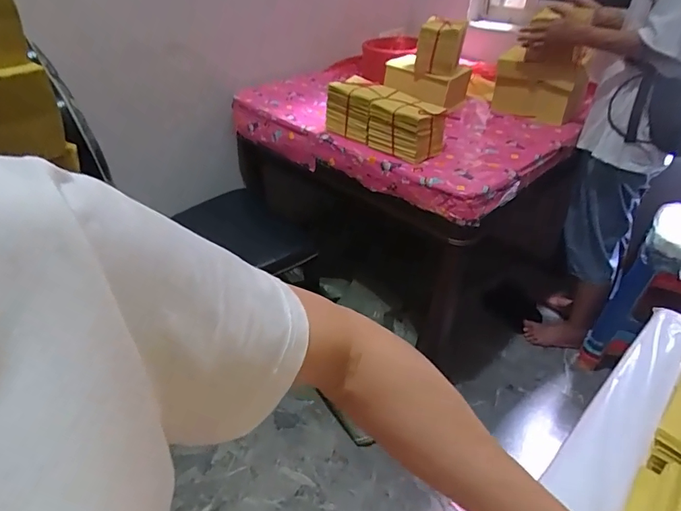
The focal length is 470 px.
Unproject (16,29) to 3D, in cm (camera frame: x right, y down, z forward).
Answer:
(-52.8, -36.8, 76.2)

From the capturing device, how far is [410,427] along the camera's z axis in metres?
0.319

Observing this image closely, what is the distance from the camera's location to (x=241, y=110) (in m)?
1.685

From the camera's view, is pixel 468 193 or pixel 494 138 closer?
pixel 468 193

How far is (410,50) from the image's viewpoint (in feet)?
5.651

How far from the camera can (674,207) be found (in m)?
1.533

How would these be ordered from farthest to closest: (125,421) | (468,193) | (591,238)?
(591,238) > (468,193) > (125,421)

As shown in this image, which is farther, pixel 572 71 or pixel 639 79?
pixel 572 71

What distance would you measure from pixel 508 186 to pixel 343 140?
18.48 inches

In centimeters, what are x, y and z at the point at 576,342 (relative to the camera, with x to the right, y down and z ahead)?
(89.3, 32.8, 176.6)

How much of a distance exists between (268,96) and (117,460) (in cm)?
161.0

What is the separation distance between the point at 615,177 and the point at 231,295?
1.409 m

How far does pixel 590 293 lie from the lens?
1644mm

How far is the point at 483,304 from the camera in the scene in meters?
2.169

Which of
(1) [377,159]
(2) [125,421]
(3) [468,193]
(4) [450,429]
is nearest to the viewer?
(2) [125,421]

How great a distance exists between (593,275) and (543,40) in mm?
787

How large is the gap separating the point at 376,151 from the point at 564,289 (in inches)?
46.35

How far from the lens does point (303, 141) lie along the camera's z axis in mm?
1436

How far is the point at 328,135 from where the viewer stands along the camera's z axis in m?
1.367

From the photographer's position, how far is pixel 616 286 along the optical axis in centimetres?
158.3

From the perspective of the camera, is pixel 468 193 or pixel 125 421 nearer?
pixel 125 421

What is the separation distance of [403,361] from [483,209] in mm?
902

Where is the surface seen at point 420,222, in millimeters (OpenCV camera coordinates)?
(212, -87, 1240)
